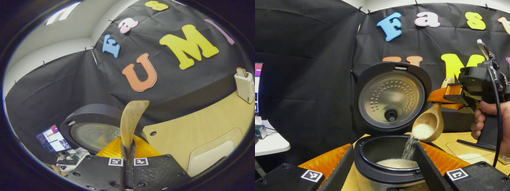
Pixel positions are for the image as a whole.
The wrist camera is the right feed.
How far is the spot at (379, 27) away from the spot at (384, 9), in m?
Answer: Looks like 0.311 m.
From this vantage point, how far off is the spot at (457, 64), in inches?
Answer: Roughly 27.3 in.
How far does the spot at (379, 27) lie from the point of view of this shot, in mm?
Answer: Around 976 mm.
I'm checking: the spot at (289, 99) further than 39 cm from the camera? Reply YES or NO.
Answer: YES
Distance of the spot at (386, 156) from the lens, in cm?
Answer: Approximately 36.1 cm.
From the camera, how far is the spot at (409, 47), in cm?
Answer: Maybe 85.5 cm.
